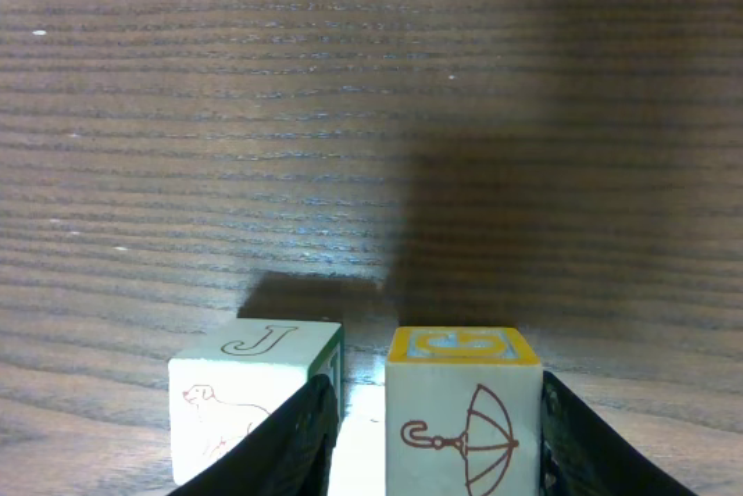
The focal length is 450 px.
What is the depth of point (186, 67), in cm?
11.3
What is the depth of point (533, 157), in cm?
11.1
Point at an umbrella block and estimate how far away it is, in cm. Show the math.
Location: (464, 373)
Edge pixels: (386, 414), (539, 414)
Apparent span = 539 - 386 = 153 px
Physical span ~ 2.8 cm
Depth = focal length * physical span / apparent span = 450 * 2.8 / 153 = 8.2 cm
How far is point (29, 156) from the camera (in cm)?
11.9
